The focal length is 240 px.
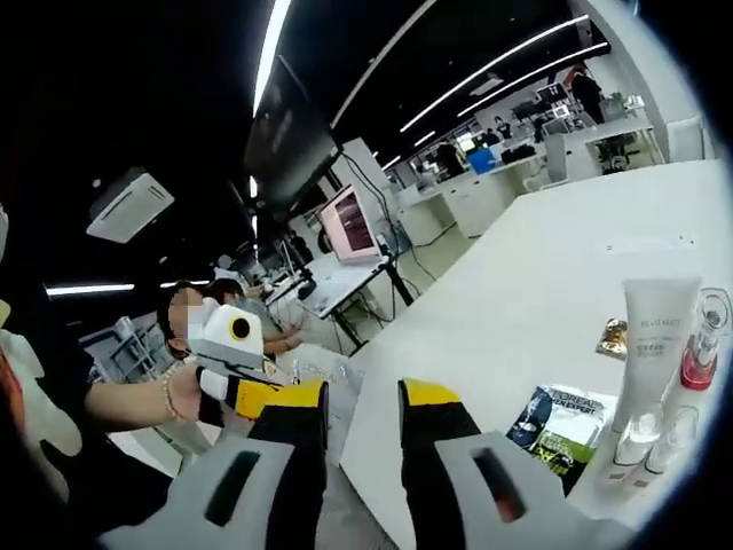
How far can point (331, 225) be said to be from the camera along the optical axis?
904mm

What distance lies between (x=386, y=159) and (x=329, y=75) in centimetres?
343.8

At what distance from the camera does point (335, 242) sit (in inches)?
37.37

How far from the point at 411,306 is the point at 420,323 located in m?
0.108

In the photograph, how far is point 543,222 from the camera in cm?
58.0

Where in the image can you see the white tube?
(655, 332)

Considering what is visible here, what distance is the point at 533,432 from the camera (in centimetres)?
17.5

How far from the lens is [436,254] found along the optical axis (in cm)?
316.8

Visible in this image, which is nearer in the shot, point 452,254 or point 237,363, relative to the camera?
point 237,363

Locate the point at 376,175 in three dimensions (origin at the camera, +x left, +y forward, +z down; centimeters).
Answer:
(-26.7, 458.4, -202.2)

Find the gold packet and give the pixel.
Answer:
(613, 336)

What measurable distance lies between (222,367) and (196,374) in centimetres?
4.2

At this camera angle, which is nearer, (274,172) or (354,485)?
(354,485)

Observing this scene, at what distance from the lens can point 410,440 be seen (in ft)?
0.214

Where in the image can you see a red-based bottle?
(701,344)

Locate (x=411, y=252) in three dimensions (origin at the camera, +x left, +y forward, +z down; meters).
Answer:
(-0.808, 3.957, -0.395)

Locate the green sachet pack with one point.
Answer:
(561, 424)

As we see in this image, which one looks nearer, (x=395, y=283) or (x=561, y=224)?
(x=561, y=224)

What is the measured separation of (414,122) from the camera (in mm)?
4871

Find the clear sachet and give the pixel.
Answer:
(326, 369)

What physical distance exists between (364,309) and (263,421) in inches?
105.93

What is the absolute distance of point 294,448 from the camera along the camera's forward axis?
0.180 feet
